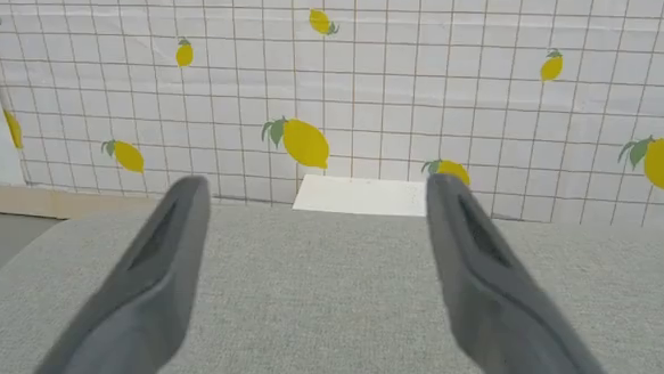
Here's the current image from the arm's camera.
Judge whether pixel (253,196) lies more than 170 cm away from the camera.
No
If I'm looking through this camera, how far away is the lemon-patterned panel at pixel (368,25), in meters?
Approximately 0.871 m.
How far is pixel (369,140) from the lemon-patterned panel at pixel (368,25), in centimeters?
The distance is about 19.7 cm.
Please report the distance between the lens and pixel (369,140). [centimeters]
Depth: 96.3 cm.
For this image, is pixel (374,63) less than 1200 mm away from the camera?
Yes
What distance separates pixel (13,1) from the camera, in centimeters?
The depth is 91.1 cm.
